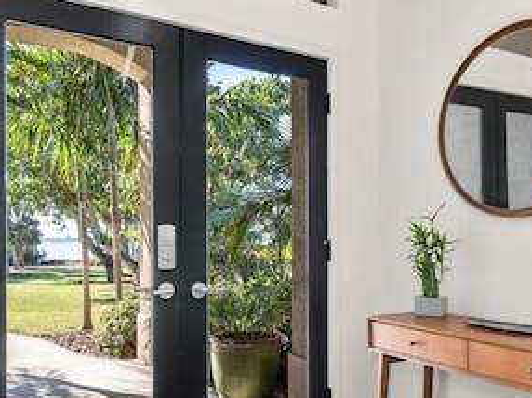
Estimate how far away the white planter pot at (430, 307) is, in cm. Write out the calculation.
Edges: (413, 305), (448, 307)
Actual size ≈ 15.9 cm
Size in the image = √((448 - 413)² + (307 - 305)²) = 35 px
Focal length ≈ 550 px
Distance from the camera = focal length · actual size / size in the image = 550 · 15.9 / 35 = 249.9 cm
